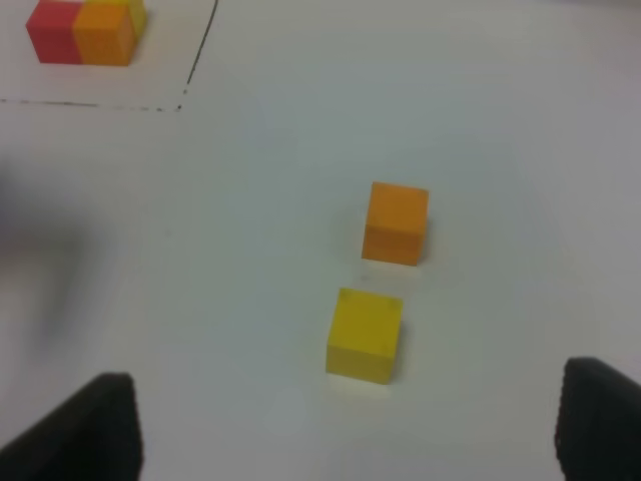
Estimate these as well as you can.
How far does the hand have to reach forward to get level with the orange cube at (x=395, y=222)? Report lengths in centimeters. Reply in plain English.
Along where the gripper points, the separation between its tips and the orange cube at (x=395, y=222) is 28.7 cm.
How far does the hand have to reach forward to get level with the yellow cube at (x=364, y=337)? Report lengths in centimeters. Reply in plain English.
Along where the gripper points, the separation between its tips and the yellow cube at (x=364, y=337) is 21.1 cm.
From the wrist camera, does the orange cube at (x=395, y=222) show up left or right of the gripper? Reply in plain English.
To bring the tool in line with the orange cube at (x=395, y=222), nudge it right.
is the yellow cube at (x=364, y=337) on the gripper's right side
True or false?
True
